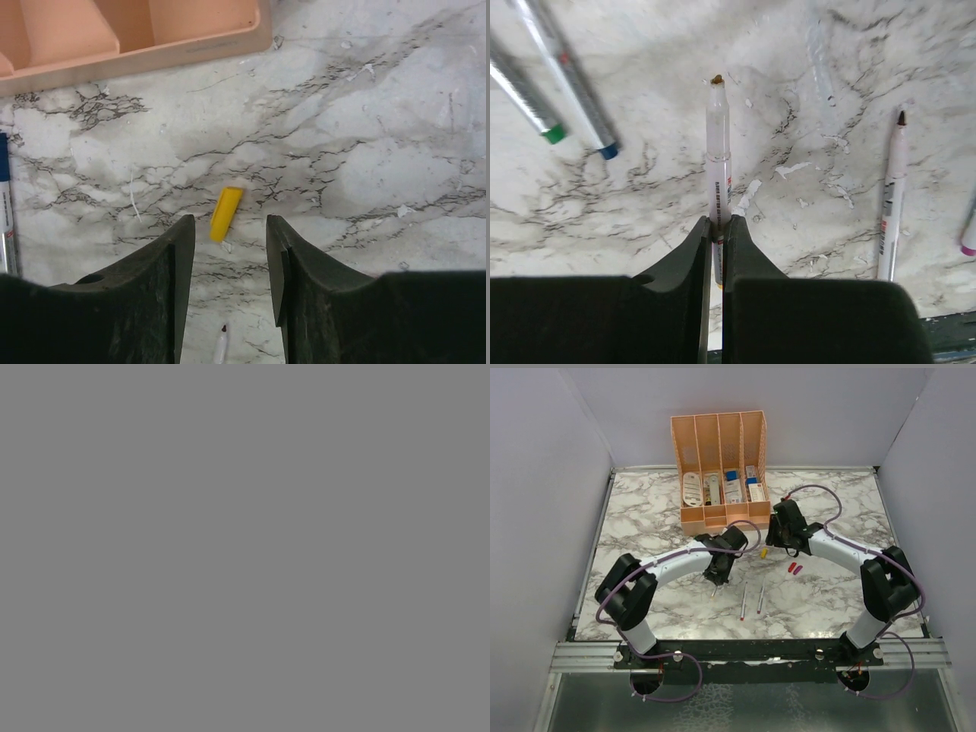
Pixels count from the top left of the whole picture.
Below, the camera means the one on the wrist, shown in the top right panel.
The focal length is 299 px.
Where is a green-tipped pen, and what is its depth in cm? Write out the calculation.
Location: (528, 95)
Edges: (511, 101), (529, 86)
Apparent span = √((529 - 511)² + (101 - 86)²) = 23 px
True span ≈ 1.1 cm
Distance = focal length · true span / apparent span = 299 · 1.1 / 23 = 14.3 cm
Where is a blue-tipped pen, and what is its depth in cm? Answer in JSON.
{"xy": [577, 95], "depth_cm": 13.9}
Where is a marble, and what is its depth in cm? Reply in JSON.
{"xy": [816, 91], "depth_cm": 14.2}
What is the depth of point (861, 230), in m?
0.191
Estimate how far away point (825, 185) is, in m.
0.173
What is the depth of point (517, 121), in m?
0.157
